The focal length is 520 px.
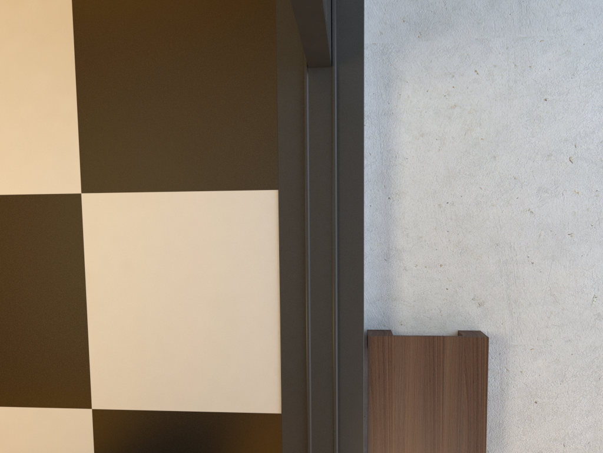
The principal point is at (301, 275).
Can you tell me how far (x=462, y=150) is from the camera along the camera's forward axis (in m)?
1.57

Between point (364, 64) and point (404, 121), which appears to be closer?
point (364, 64)

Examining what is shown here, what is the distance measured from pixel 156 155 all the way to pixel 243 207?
0.98 feet

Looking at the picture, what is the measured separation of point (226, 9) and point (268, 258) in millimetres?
708

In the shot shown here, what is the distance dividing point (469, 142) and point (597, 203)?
417 millimetres

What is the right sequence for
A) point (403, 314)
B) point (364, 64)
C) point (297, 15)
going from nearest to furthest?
point (297, 15) → point (364, 64) → point (403, 314)

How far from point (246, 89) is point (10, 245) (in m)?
0.86

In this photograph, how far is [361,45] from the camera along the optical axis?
143cm

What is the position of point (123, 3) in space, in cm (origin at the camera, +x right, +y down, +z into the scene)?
(-51, -78, 149)

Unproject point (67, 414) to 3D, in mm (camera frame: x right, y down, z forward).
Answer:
(-732, 435, 1626)

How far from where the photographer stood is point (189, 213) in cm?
153

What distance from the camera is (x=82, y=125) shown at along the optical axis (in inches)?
60.4

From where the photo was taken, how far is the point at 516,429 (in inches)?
64.2

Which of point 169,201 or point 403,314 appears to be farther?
point 403,314

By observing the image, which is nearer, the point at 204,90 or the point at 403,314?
the point at 204,90

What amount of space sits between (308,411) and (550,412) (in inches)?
29.9

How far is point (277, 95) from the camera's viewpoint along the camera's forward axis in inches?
57.8

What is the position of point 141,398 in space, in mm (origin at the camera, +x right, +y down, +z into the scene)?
(-491, 376, 1597)

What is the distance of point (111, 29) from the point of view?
1.50 m

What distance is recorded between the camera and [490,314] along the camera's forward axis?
5.26ft

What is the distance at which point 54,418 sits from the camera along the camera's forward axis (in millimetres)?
1631

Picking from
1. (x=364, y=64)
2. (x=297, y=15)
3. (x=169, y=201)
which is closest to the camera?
(x=297, y=15)

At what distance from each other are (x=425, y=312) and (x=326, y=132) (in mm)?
628
